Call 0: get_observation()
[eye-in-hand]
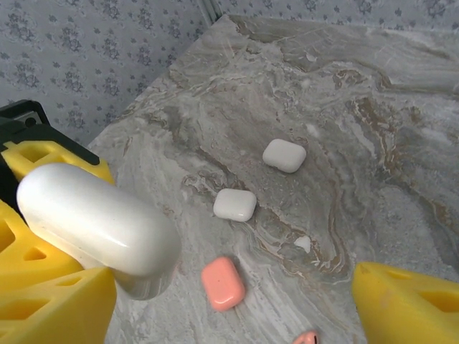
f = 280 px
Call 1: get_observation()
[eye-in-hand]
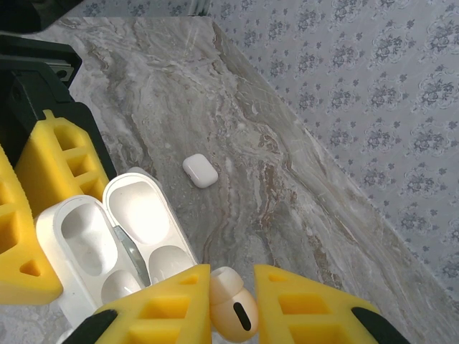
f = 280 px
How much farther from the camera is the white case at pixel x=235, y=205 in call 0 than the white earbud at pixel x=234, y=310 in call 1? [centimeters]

29.9 centimeters.

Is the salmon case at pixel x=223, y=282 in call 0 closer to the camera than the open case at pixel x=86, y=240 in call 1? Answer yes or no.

No.

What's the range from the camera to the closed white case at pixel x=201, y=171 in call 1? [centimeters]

45.9 centimeters.

